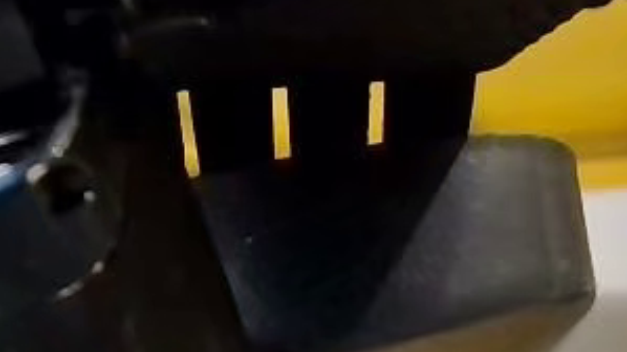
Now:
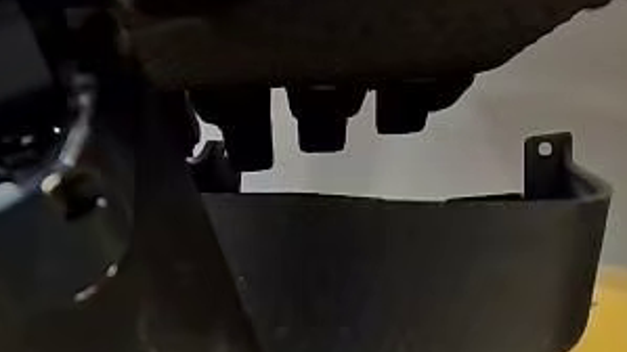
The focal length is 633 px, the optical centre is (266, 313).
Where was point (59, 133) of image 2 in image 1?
on the gripper
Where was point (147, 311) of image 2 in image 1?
on the gripper
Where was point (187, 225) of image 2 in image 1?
on the gripper
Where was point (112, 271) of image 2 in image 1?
on the gripper
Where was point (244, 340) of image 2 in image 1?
on the gripper
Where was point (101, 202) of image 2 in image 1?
on the gripper
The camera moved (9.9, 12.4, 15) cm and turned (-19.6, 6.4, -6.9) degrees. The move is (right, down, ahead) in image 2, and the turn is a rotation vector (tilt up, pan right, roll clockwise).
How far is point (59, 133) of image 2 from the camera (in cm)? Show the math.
In image 1: it moves with the camera, so can't triangulate
Depth ≈ 5.5 cm
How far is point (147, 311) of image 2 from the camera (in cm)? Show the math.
In image 1: it moves with the camera, so can't triangulate
Depth ≈ 6.0 cm
